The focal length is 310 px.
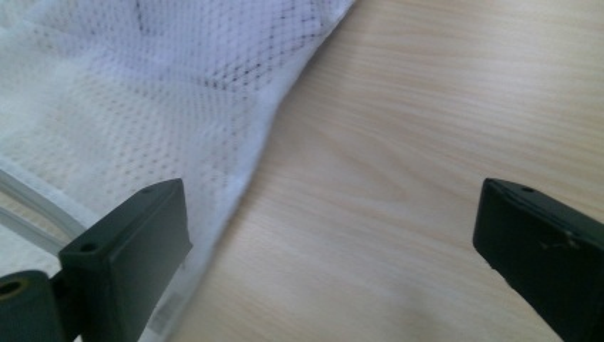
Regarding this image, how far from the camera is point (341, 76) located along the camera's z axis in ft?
0.678

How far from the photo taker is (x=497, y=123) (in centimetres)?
17.6

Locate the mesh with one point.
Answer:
(144, 107)

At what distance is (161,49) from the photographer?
8.09 inches

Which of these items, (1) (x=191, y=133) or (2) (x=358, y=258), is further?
(1) (x=191, y=133)

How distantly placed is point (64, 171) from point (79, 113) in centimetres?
4.0

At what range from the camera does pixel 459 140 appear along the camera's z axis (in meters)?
0.174

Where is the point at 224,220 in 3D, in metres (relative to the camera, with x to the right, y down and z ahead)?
(-0.040, 0.026, 0.163)

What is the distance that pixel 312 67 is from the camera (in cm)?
21.3

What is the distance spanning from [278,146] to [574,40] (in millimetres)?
199

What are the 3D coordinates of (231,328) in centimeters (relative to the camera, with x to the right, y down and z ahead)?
(-3.1, 6.9, 13.5)

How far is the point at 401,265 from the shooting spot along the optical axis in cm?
14.0

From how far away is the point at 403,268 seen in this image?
14.0 cm

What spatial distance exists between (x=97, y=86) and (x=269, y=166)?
5.29 inches

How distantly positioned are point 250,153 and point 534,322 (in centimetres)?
15.6

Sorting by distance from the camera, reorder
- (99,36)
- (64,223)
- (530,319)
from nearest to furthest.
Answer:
(530,319), (64,223), (99,36)

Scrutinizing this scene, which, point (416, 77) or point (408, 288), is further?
point (416, 77)

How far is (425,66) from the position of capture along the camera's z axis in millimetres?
203
